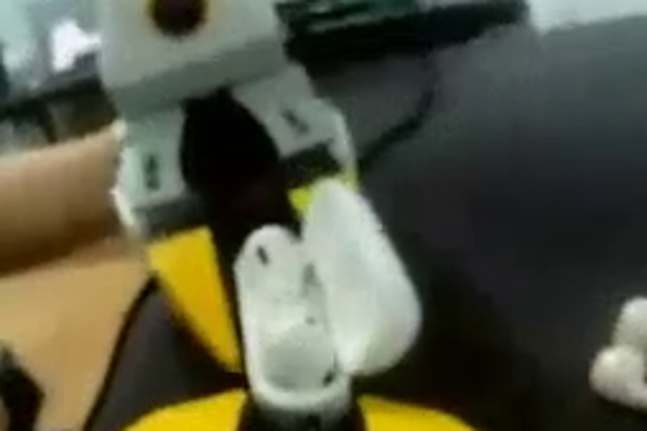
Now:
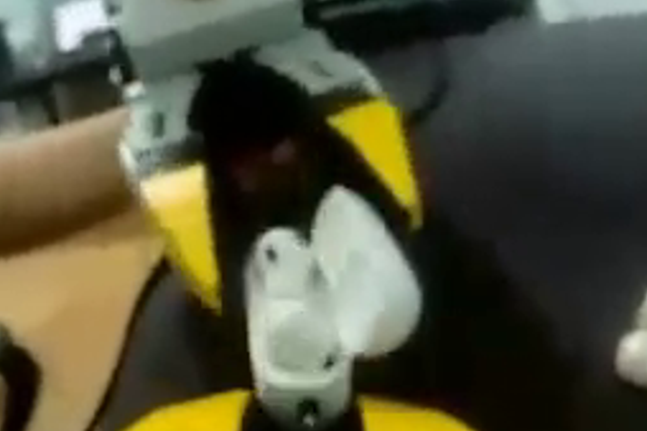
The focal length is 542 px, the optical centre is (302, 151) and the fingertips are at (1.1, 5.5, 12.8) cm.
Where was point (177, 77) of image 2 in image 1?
[159, 114]
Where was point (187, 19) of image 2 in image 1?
[167, 58]
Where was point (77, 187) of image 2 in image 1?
[73, 204]
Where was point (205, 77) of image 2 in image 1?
[187, 114]
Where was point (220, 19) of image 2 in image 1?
[200, 57]
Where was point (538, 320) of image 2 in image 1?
[516, 335]
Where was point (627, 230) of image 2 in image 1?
[608, 242]
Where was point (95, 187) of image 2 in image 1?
[89, 205]
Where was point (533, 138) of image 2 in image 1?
[518, 149]
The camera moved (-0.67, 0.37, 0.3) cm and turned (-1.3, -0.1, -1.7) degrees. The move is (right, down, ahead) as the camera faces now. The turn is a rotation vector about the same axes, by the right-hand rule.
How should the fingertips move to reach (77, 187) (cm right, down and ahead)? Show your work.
In image 1: (73, 204)
Lens distortion: too large to triangulate
Depth by eye ≈ 30.9 cm
Right of the camera ≈ -13.7 cm
Down from the camera ≈ 2.2 cm
Offset = (right, down, depth) − fingertips = (-13.7, 2.2, 30.9) − (1.1, 5.5, 12.8) = (-14.8, -3.3, 18.1) cm
Between the fingers? no
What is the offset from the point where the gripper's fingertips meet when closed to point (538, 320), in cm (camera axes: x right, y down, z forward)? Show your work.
In image 1: (516, 335)
Lens distortion: too large to triangulate
Depth by eye ≈ 14.0 cm
Right of the camera ≈ 6.8 cm
Down from the camera ≈ 4.9 cm
Offset = (right, down, depth) − fingertips = (6.8, 4.9, 14.0) − (1.1, 5.5, 12.8) = (5.7, -0.6, 1.2) cm
Between the fingers? no
